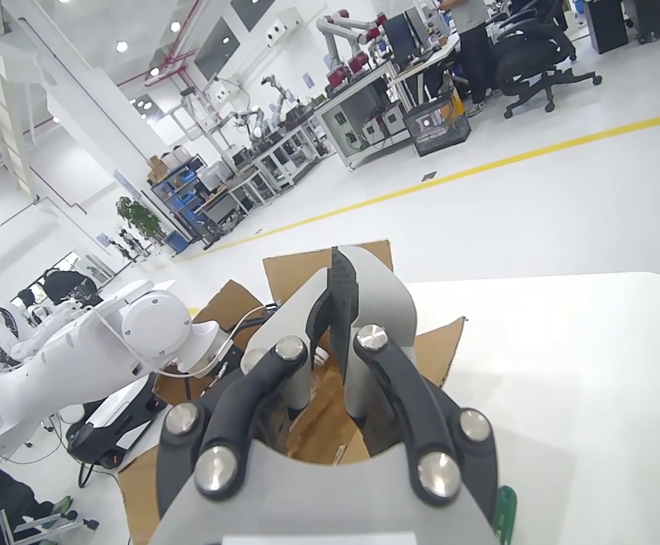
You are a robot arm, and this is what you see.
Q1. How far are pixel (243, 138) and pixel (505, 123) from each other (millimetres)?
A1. 4948 mm

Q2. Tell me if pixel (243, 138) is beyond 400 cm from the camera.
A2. yes

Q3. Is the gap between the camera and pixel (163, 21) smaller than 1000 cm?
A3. yes

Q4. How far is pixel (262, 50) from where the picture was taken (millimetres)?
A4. 5782 mm

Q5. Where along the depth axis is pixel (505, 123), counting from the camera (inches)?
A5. 93.1 in

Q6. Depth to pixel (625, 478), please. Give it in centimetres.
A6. 26.0 cm

